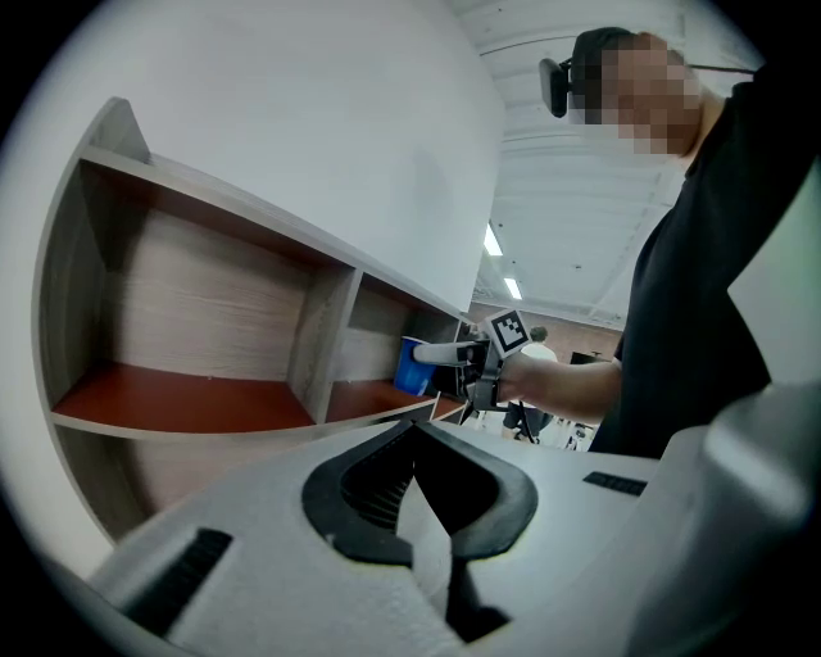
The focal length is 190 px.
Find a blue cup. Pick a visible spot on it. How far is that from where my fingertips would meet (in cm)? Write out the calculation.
Where the fingertips would meet: at (424, 415), depth ≈ 11.0 cm
Blue cup: at (412, 380), depth ≈ 27.2 cm
Forward = object depth - fingertip depth = 27.2 - 11.0 = 16.2 cm
Right of the fingertips ≈ -0.6 cm
Down from the fingertips ≈ 2.4 cm
Total distance = √(forward² + right² + down²) = √(16.2² + (-0.6)² + 2.4²) = 16.4 cm
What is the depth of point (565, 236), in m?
2.018
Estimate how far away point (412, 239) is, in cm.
46.7
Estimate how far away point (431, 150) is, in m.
0.438
